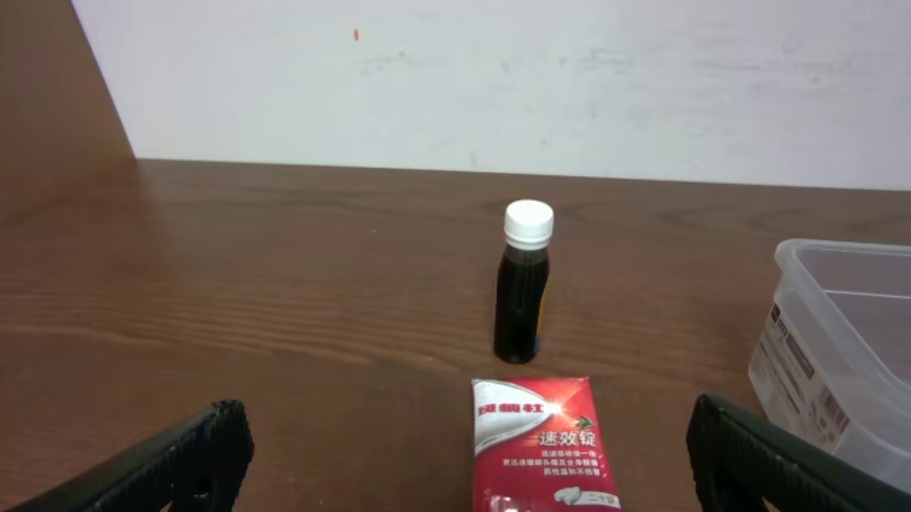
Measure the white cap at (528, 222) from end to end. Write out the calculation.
True size ≈ 3.2 cm
Edges: (528, 199), (528, 249)
Apparent size = 249 − 199 = 50 px
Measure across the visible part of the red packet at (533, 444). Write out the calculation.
True size ≈ 6.4 cm
Edges: (476, 445), (602, 444)
Apparent size = √((602 − 476)² + (445 − 444)²) = 126 px
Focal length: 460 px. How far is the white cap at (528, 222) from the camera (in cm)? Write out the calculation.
Distance = focal length × true size / apparent size = 460 × 3.2 / 50 = 29.4 cm
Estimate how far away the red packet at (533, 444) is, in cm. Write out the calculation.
Distance = focal length × true size / apparent size = 460 × 6.4 / 126 = 23.4 cm
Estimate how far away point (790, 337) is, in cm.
26.6
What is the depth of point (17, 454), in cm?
27.4
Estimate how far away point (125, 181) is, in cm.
60.9
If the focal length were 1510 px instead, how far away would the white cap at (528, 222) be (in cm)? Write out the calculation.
Distance = focal length × true size / apparent size = 1510 × 3.2 / 50 = 96.6 cm
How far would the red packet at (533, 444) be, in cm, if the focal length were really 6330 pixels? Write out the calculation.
Distance = focal length × true size / apparent size = 6330 × 6.4 / 126 = 321.5 cm
